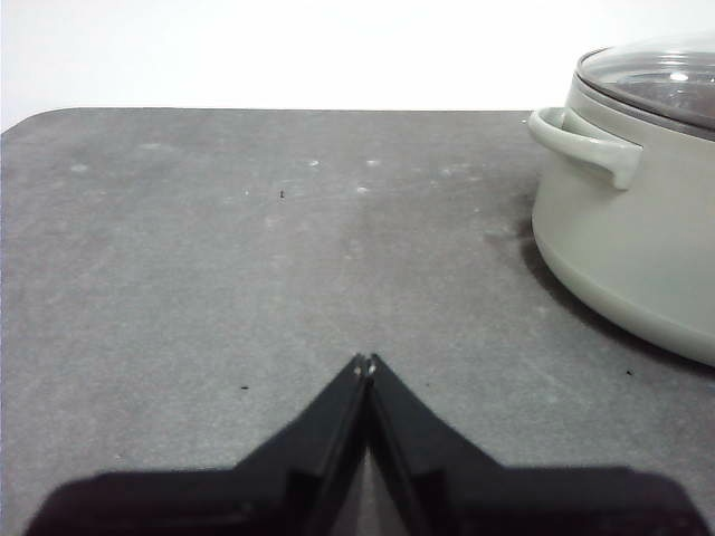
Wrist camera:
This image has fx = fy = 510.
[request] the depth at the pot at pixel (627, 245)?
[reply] 0.282 meters
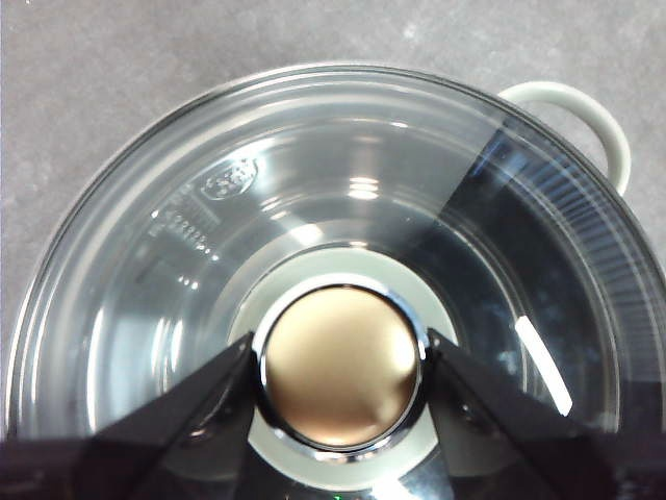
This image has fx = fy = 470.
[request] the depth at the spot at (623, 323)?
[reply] 0.186 meters
